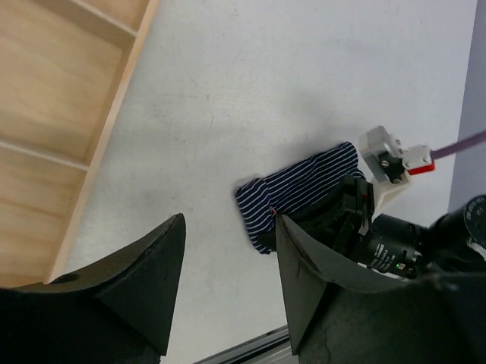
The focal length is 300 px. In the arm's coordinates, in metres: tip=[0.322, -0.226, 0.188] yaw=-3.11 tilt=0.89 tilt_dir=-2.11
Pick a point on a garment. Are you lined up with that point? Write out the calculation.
Garment: pixel (300, 190)
Spot straight below the gripper: (140, 176)
Error right in the image ≈ 0.191 m
Error up in the image ≈ -0.028 m
Image right, in the arm's axes = (cos(yaw), sin(yaw)) = (cos(-3.11), sin(-3.11)) = (-1.000, -0.032)
Image up, in the arm's axes = (-sin(yaw), cos(yaw)) = (0.032, -1.000)
Move = error right × image right + error up × image up = 0.191 × (-1.000, -0.032) + (-0.028) × (0.032, -1.000) = (-0.192, 0.022) m
Target = tip + move = (0.322, -0.226) + (-0.192, 0.022) = (0.130, -0.204) m
Distance to move = √((-0.192)² + 0.022²) = 0.193 m
Lined up (within 0.02 m)? 0.193 ≥ 0.02, so no
